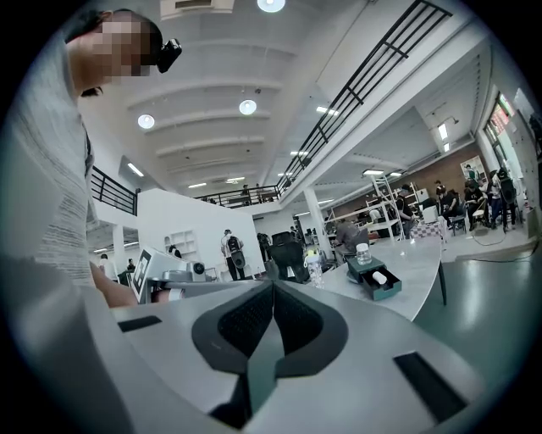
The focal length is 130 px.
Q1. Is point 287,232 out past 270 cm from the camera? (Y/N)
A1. N

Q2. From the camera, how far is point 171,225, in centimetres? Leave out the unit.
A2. 318.9

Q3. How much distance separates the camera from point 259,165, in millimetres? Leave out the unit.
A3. 7604

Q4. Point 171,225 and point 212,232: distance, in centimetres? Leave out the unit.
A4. 128.5

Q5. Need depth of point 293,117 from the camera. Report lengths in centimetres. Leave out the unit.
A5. 366.1

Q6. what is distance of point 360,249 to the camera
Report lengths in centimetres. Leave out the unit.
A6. 61.5

